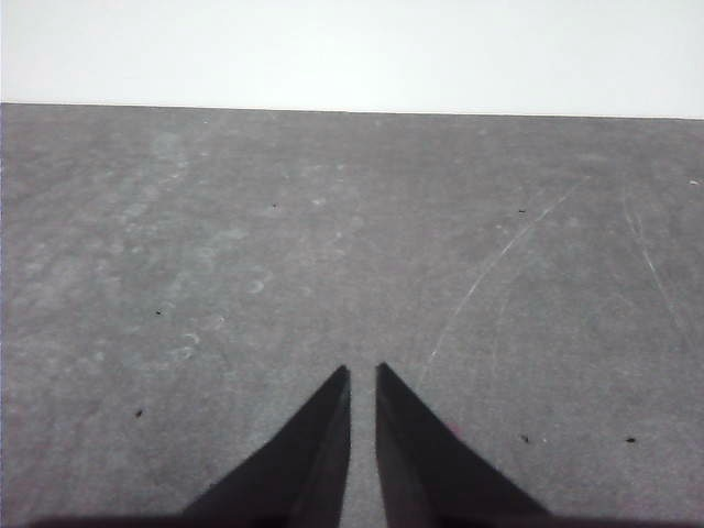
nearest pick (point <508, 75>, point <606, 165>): point <606, 165>
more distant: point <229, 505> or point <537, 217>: point <537, 217>
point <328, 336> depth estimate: 31.1 centimeters
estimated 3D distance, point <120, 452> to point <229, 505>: 20.5 centimeters
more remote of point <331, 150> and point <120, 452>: point <331, 150>
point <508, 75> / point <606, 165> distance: 19.0 centimeters
